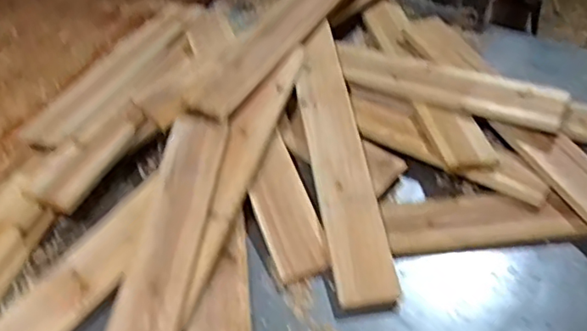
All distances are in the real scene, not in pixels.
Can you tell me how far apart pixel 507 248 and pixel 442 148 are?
0.546ft

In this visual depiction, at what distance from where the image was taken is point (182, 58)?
971 mm

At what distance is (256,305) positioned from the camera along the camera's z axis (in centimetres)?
74.0

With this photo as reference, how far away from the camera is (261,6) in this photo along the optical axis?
1.199 metres

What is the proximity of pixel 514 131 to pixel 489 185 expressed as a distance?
4.00 inches

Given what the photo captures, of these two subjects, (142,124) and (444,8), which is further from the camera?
(444,8)

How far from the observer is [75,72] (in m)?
1.063

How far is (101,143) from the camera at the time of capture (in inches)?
33.18

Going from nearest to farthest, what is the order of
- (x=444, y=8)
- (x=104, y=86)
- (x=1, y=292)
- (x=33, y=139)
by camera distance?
1. (x=1, y=292)
2. (x=33, y=139)
3. (x=104, y=86)
4. (x=444, y=8)

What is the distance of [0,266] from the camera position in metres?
0.753

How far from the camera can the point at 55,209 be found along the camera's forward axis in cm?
81.1

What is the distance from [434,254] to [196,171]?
34.2 cm

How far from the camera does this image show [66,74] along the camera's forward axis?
105.5 cm

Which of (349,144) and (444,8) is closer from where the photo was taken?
(349,144)

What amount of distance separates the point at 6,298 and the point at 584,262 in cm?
76.0

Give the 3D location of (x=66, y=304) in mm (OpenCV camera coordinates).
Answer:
(-281, 172, 711)

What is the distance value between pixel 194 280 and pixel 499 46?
29.01 inches

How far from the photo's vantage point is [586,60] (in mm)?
1048

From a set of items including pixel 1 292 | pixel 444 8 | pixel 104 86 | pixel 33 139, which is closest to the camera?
pixel 1 292

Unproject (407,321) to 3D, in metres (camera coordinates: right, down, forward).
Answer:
(0.143, 0.195, 0.718)

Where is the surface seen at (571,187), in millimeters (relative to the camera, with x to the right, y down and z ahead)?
(388, 31, 803)

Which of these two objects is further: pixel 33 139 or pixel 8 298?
pixel 33 139

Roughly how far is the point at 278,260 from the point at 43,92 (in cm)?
54.3
